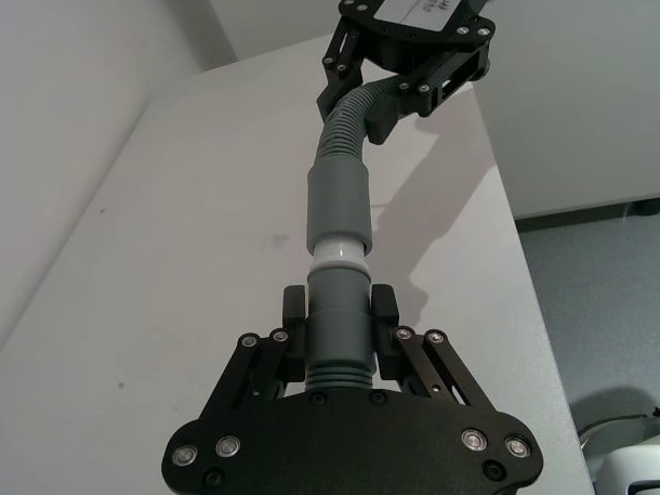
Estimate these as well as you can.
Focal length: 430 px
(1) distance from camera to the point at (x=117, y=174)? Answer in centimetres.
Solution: Roughly 62 cm from the viewpoint.
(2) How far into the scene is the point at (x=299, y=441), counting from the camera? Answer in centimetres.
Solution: 10 cm, roughly.
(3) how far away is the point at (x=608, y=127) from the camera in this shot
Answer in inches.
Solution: The camera is 40 in from the point at (x=608, y=127).
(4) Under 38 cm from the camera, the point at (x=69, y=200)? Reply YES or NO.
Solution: NO
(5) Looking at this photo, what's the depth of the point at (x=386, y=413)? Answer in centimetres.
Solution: Roughly 11 cm from the viewpoint.
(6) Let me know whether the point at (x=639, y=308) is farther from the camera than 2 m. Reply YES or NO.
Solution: NO
